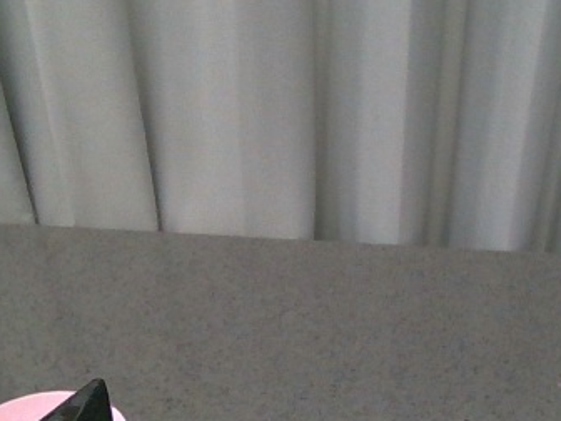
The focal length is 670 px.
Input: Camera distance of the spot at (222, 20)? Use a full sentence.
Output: The distance between the lens and the spot at (222, 20) is 63.4 cm.
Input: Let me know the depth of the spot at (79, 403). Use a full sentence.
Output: From the lens, the spot at (79, 403) is about 9.0 cm away.
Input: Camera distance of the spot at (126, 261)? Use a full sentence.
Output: The distance from the camera to the spot at (126, 261) is 70.0 cm.
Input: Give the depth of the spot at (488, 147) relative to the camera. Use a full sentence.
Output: The picture puts the spot at (488, 147) at a depth of 68.0 cm.
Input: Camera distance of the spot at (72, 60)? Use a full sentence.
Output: Judging by eye, the spot at (72, 60) is 65.8 cm from the camera.
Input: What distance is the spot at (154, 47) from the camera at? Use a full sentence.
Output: The camera sees the spot at (154, 47) at a depth of 67.0 cm.
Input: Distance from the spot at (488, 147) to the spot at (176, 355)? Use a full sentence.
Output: Going straight from the spot at (176, 355) to the spot at (488, 147) covers 37.5 cm.
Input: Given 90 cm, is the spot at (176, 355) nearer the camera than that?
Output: Yes
